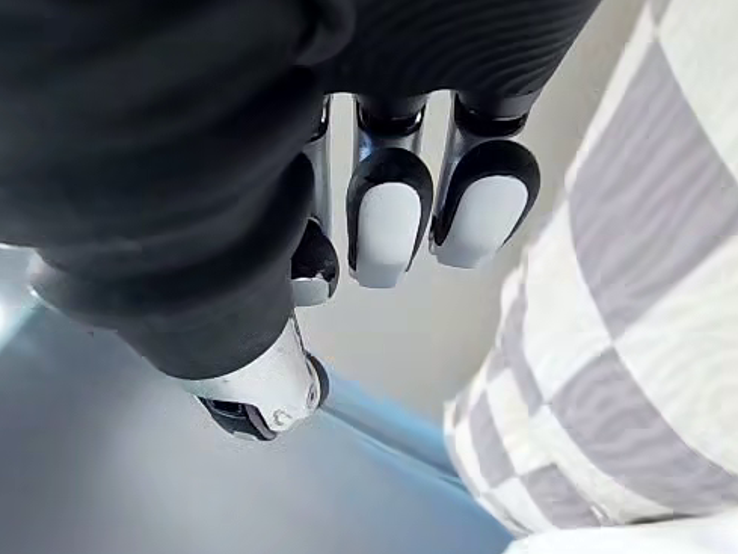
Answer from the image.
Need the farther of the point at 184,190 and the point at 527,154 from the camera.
point at 527,154

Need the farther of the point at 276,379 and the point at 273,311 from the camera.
point at 276,379

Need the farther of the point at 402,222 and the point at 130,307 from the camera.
point at 402,222

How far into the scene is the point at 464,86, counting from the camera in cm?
8.4

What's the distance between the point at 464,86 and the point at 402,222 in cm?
4.8

